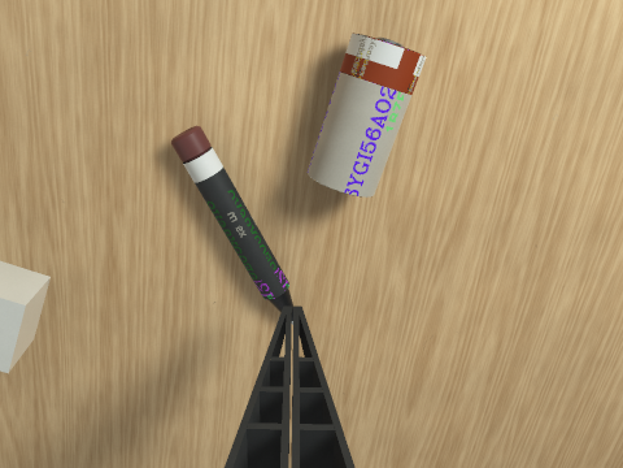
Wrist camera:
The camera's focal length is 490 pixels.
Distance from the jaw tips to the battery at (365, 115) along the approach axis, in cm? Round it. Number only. 2
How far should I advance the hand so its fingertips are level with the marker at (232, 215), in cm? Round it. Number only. 3
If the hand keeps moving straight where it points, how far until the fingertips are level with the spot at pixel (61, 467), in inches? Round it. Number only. 1
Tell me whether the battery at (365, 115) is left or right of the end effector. right
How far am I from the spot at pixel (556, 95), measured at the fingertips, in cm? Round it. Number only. 13
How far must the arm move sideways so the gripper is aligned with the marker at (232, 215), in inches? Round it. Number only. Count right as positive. -1
